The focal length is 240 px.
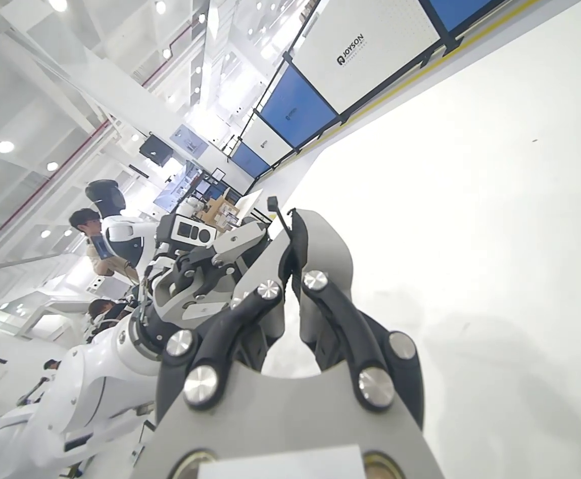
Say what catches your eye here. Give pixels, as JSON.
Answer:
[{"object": "zip tie", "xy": [273, 202]}]

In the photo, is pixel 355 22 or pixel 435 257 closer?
pixel 435 257

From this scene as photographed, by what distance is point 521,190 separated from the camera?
178 millimetres

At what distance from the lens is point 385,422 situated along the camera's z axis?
0.178 ft

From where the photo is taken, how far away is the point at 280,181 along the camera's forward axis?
3747mm

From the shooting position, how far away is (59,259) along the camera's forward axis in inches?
201.54

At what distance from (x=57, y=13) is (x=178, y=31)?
2167 millimetres

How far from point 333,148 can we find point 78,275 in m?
6.711

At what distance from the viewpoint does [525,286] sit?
14.4 centimetres

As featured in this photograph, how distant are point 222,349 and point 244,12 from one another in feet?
21.367

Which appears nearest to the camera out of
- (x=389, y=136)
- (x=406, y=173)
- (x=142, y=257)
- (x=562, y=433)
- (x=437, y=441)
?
(x=562, y=433)

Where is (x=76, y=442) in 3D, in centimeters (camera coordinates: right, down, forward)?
(-20.7, 19.6, 23.2)

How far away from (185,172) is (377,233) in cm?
452.3

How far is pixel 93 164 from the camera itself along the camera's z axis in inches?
192.00

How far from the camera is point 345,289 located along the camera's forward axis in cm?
9.6

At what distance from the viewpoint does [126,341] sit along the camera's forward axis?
0.723 feet

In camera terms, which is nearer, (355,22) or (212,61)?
(355,22)

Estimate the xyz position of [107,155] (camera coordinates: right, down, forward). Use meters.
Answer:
(-3.947, -1.860, 4.932)
